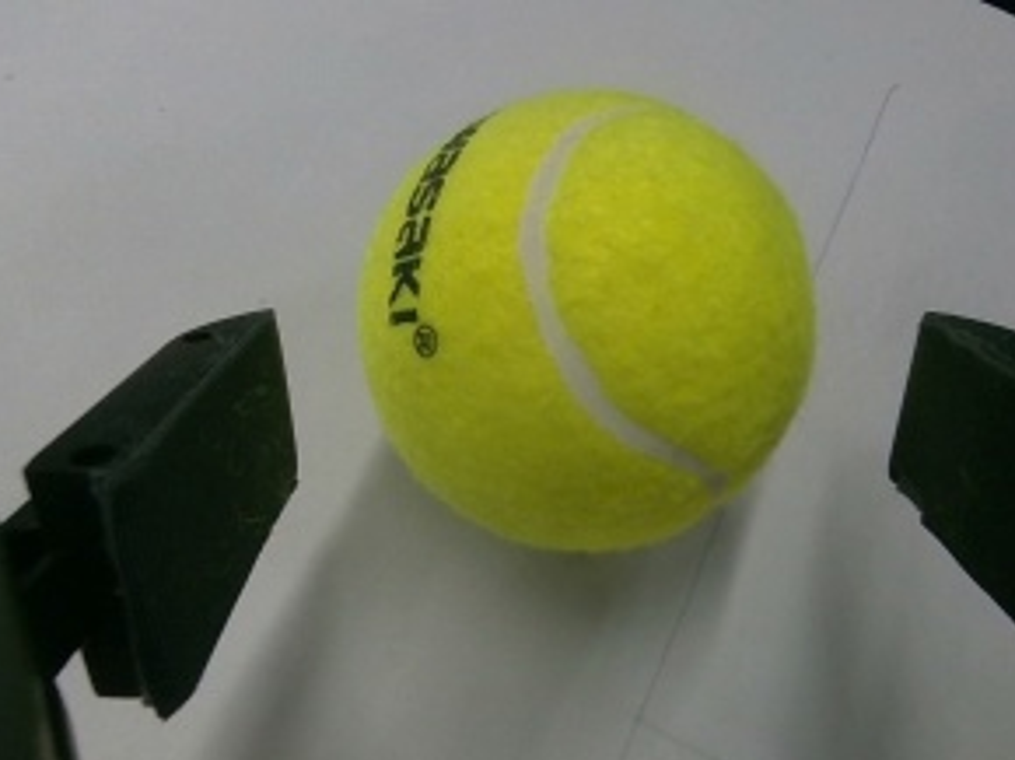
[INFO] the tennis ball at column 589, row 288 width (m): 0.059
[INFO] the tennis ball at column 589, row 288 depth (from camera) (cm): 8.5
